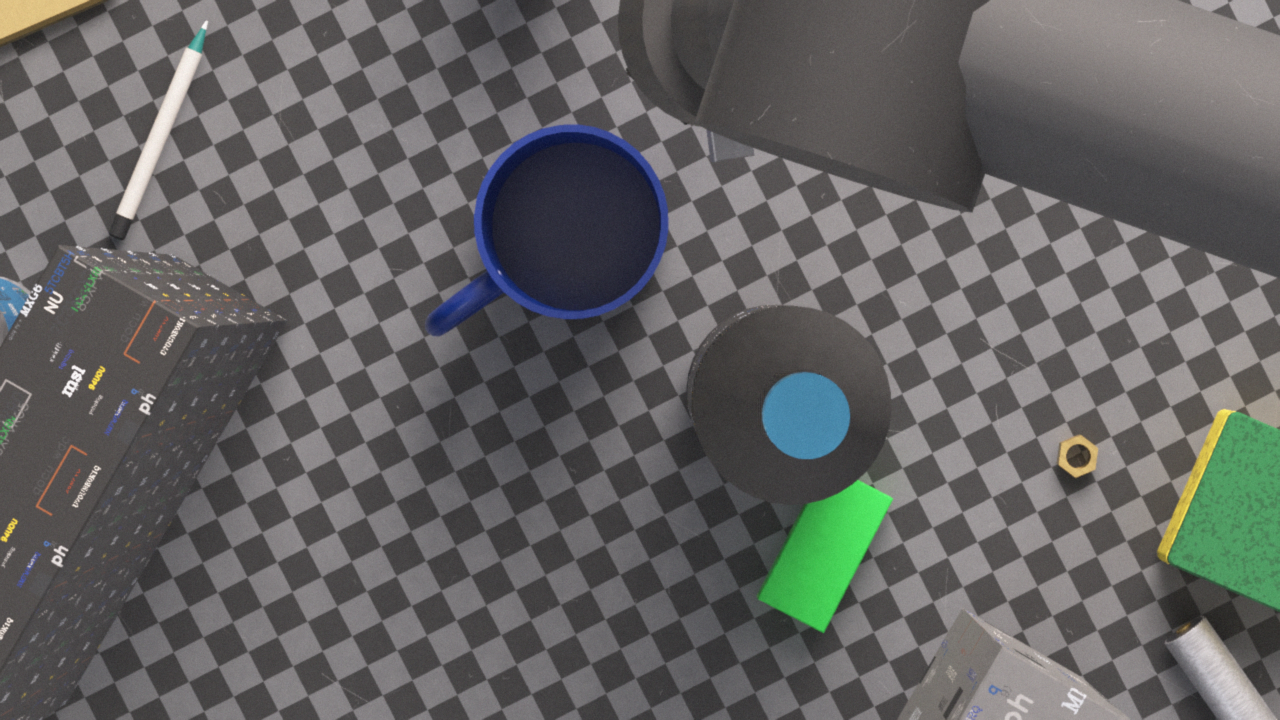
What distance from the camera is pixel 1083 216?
1.497m

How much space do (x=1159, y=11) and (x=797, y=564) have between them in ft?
1.509

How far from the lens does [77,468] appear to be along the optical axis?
1200 mm

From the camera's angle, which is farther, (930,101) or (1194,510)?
(1194,510)

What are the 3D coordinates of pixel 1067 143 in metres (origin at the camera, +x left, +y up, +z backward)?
(-0.133, 0.068, -1.072)

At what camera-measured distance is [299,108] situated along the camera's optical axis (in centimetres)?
149.6

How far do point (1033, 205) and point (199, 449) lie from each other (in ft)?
1.231

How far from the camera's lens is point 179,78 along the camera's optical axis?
4.881 ft

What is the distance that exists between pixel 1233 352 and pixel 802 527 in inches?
8.02

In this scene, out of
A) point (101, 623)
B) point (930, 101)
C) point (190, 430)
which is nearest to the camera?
point (930, 101)

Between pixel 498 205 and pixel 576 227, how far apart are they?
3.5 centimetres

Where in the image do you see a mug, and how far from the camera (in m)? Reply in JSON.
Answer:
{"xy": [563, 227], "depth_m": 1.493}

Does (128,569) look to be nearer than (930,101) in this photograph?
No

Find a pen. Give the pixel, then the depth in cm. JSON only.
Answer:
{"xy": [158, 136], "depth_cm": 148.8}

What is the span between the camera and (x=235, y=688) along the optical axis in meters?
1.500

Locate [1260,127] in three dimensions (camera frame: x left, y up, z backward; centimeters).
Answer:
(-19.1, 7.2, -105.8)

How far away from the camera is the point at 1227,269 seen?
4.911ft

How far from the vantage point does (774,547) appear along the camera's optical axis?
1.499m

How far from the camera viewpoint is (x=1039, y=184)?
1.093m
